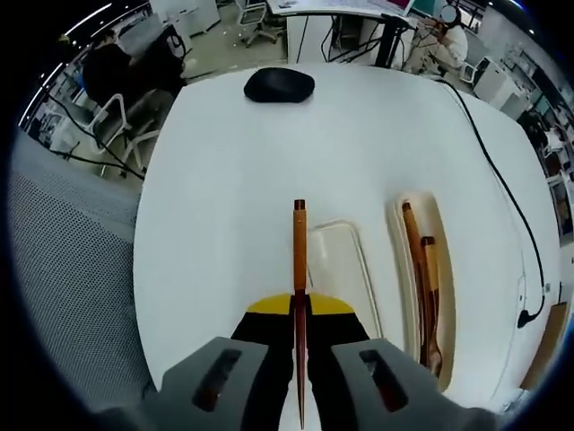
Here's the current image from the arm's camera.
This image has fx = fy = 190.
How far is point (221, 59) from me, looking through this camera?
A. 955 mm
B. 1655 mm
B

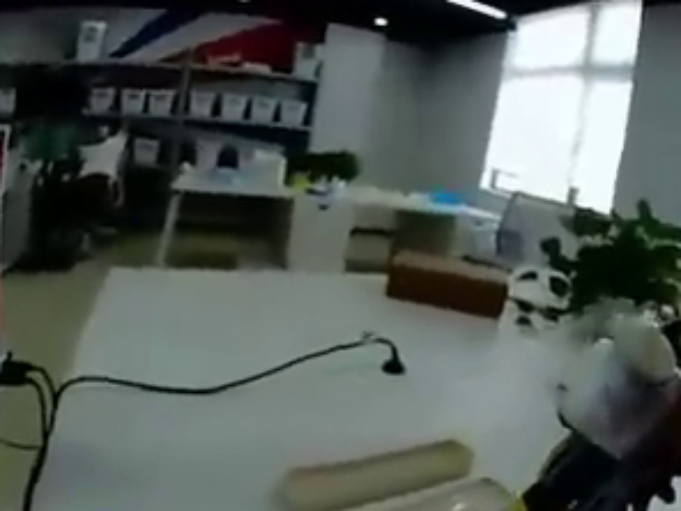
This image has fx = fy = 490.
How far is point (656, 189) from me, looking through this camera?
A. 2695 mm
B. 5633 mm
A

